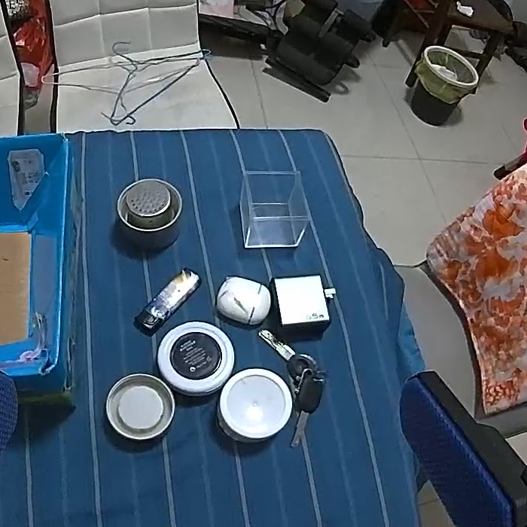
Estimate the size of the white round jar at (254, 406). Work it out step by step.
Physical size: about 6.8 cm
Edges: (217, 406), (293, 406)
Size in the image = 293 - 217 = 76 px
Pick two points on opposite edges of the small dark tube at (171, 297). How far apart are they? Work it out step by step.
Physical size: about 8.2 cm
Edges: (141, 329), (194, 273)
Size in the image = sqrt((194 - 141)^2 + (329 - 273)^2) = 77 px
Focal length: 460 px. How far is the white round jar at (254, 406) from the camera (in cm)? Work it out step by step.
Distance from the camera = focal length * physical size / size in the image = 460 * 6.8 / 76 = 41.2 cm
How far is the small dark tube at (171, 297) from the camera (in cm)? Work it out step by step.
Distance from the camera = focal length * physical size / size in the image = 460 * 8.2 / 77 = 49.0 cm
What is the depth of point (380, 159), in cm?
159.5
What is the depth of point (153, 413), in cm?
39.9
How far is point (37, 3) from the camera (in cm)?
162.2
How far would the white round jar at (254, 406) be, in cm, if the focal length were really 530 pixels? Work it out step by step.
Distance from the camera = focal length * physical size / size in the image = 530 * 6.8 / 76 = 47.4 cm
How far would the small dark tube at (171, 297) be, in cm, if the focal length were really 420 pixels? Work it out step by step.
Distance from the camera = focal length * physical size / size in the image = 420 * 8.2 / 77 = 44.7 cm
